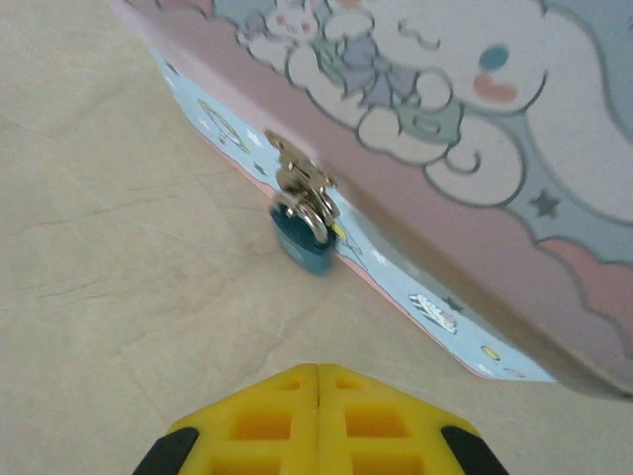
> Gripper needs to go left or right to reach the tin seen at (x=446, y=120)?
I'm going with right.
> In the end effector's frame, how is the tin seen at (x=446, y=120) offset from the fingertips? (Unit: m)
The gripper should go 0.025 m to the right, 0.060 m up and 0.011 m forward.
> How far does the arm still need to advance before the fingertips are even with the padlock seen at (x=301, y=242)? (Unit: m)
0.041 m along the approach axis.
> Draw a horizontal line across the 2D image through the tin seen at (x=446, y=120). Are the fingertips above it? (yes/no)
No.
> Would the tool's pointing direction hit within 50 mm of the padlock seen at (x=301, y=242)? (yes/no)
Yes.
